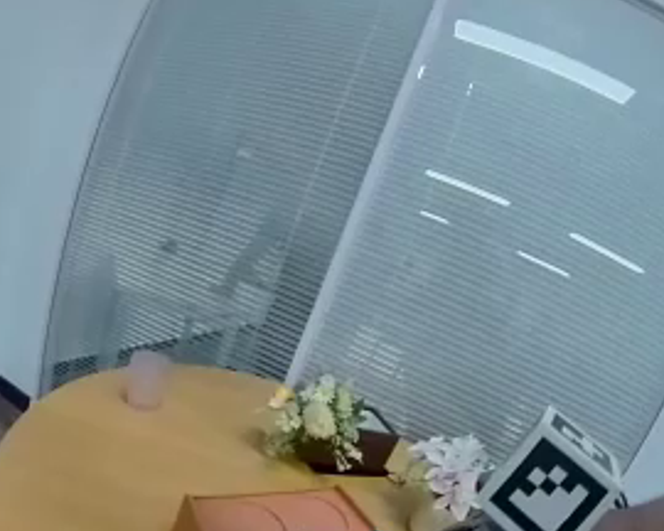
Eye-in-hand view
The camera sees the container at (266, 524) at a depth of 37 cm.
Relative to the camera, the spot at pixel (328, 517) sits at a depth of 42 cm.
Measured from the camera, the spot at pixel (161, 141) is 136 cm away.
The camera sees the spot at pixel (55, 79) at a depth of 132 cm.
The distance from the camera to the spot at pixel (603, 360) comes out to 98 cm.
From the viewpoint of this photo, the spot at pixel (468, 163) is 112 cm away.
The distance between the lens and the spot at pixel (448, 502) is 51 cm.
The camera sees the spot at pixel (596, 281) at a depth of 101 cm.
